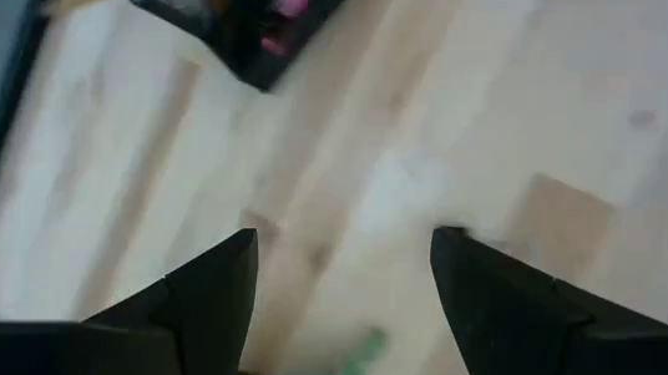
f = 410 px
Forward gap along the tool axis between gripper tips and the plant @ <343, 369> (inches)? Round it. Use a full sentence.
The remaining forward travel before the fingers are even with the plant @ <343, 369> is 5in.

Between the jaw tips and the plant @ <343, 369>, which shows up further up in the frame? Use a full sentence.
The jaw tips are further up in the frame.

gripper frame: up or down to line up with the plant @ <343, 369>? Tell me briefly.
Move the gripper down.

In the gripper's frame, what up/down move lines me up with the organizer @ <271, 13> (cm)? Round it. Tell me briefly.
Go 7cm up.

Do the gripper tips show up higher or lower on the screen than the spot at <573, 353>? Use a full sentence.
The gripper tips are higher in the image.

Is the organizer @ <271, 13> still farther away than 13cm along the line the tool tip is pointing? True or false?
true

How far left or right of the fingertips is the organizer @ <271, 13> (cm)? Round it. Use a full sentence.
The left-right offset of the organizer @ <271, 13> with respect to the end effector is 4cm left.

